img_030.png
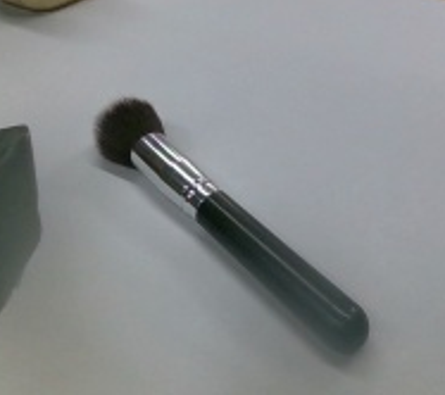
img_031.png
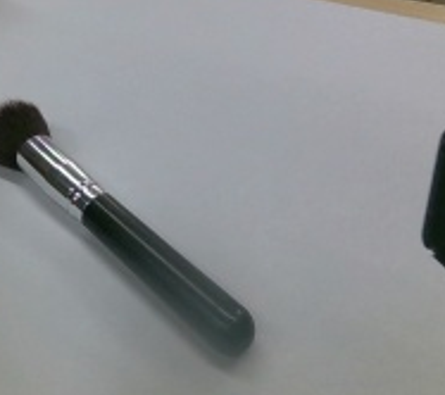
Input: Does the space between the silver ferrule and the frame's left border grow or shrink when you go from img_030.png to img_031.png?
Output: shrink
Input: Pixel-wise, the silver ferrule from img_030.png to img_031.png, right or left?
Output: left
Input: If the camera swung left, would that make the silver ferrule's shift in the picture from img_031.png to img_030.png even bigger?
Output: yes
